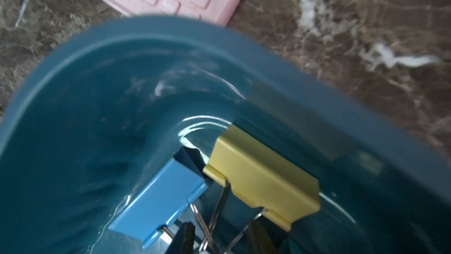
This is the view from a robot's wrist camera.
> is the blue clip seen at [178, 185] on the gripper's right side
No.
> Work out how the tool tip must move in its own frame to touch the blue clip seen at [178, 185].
Move the gripper 21 mm to the left, 21 mm up and 10 mm forward.
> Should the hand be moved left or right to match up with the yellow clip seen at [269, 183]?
Right, as far as I can tell.
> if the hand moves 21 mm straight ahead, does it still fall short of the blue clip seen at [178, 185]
No.
